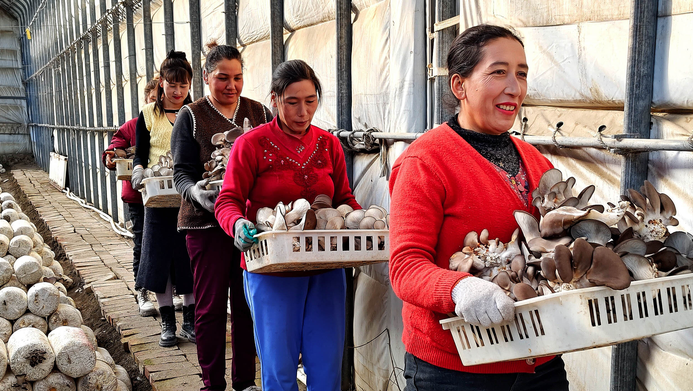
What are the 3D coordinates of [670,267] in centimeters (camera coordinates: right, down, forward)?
(75, 16, 161)

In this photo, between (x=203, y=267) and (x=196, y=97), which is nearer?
(x=203, y=267)

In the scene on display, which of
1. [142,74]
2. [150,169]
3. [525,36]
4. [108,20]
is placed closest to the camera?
[525,36]

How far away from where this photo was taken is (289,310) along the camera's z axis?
3055 millimetres

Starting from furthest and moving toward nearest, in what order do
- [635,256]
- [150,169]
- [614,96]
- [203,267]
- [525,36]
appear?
1. [150,169]
2. [203,267]
3. [525,36]
4. [614,96]
5. [635,256]

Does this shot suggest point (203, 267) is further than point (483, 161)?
Yes

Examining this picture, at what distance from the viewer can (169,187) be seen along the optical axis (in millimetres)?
4735

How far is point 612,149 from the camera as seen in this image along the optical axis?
215 centimetres

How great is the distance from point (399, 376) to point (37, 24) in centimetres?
2712

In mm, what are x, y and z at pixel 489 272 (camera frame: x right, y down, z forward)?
(337, 181, 1665)

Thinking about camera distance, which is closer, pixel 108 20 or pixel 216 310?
pixel 216 310

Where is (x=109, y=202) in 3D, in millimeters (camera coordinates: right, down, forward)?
(-4267, 134, 13007)

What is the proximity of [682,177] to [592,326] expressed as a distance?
0.78 meters

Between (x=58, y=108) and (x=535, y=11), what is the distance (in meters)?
21.5

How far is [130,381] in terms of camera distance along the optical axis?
15.2ft

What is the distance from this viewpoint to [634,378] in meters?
2.21

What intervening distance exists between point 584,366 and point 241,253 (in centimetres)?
177

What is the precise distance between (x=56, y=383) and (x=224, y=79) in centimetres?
179

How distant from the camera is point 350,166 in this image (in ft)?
14.1

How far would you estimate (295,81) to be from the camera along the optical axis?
2.97 meters

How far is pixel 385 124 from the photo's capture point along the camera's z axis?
3787 mm

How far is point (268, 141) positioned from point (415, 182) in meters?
1.41

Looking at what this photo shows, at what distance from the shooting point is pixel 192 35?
7.32 m
